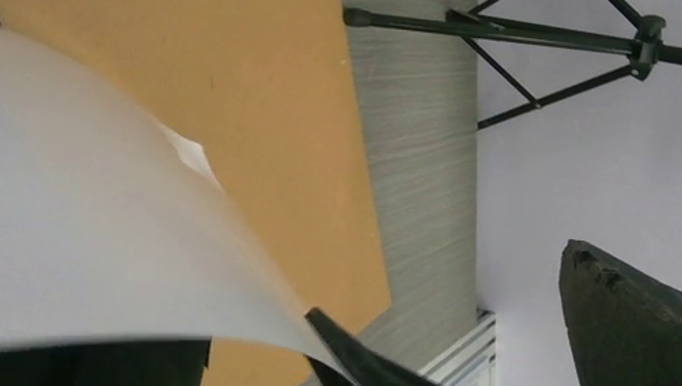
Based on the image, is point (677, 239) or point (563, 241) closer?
point (677, 239)

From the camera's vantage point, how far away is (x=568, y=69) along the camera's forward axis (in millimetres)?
738

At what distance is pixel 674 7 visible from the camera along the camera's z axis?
0.673 m

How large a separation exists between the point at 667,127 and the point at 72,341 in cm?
76.9

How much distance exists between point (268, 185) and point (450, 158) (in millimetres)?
324

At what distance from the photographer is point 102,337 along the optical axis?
0.090 metres

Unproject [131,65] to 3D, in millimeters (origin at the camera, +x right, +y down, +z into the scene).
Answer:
(-147, -90, 430)

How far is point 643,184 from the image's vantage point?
2.410ft

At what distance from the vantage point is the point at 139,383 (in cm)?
10.4

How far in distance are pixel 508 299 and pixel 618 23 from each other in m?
0.449

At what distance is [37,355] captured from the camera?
0.077 m

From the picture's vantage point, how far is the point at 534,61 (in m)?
0.765

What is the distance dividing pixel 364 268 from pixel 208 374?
21.4 cm

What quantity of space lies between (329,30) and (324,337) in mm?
418

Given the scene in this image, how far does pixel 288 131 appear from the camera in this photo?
1.801 feet

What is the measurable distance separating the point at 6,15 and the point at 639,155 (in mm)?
693

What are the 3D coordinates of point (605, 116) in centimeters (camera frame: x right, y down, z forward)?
(35.2, -10.2, 74.3)

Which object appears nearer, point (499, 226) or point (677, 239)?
point (677, 239)

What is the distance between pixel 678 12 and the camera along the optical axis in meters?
0.671

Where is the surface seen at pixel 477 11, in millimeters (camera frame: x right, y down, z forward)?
(190, -252, 790)

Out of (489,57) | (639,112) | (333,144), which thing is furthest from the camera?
(489,57)

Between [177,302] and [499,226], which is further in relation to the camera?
[499,226]

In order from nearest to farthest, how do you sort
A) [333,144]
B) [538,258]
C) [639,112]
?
[333,144] < [639,112] < [538,258]
